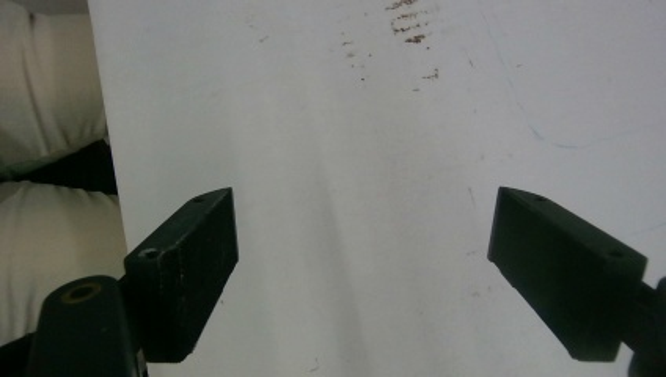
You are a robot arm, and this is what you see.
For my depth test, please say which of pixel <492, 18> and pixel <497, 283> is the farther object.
pixel <492, 18>

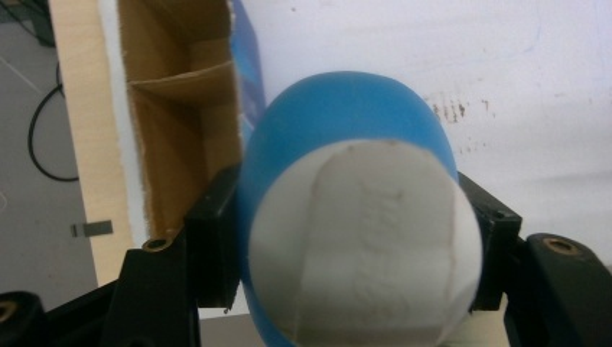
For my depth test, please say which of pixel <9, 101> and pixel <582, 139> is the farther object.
pixel <9, 101>

